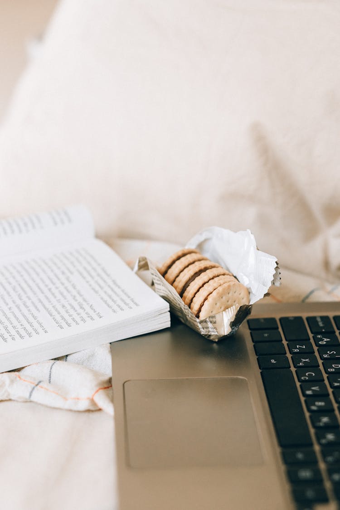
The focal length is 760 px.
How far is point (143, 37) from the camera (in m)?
0.713
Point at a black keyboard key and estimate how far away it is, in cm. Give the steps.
Location: (286, 408)
Edges: (274, 371), (298, 445)
Span in the image = √((298 − 274)² + (445 − 371)²) = 78 px
True span ≈ 5.2 cm
Distance from the camera = focal length × true span / span in the image = 760 × 5.2 / 78 = 50.7 cm
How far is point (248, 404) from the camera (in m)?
0.510
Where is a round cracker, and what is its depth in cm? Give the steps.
Location: (224, 298)
Edges: (198, 313), (246, 287)
Span in the image = √((246 − 198)² + (313 − 287)²) = 55 px
True span ≈ 3.9 cm
Distance from the camera = focal length × true span / span in the image = 760 × 3.9 / 55 = 53.9 cm
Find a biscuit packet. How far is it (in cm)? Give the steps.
Location: (234, 264)
Edges: (164, 298), (275, 258)
Span in the image = √((275 − 164)² + (298 − 258)²) = 118 px
True span ≈ 9.0 cm
Distance from the camera = focal length × true span / span in the image = 760 × 9.0 / 118 = 58.0 cm
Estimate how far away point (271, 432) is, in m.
0.490
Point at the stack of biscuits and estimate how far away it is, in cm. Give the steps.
Location: (203, 284)
Edges: (165, 261), (248, 304)
Span in the image = √((248 − 165)² + (304 − 261)²) = 93 px
True span ≈ 6.9 cm
Distance from the camera = focal length × true span / span in the image = 760 × 6.9 / 93 = 56.4 cm
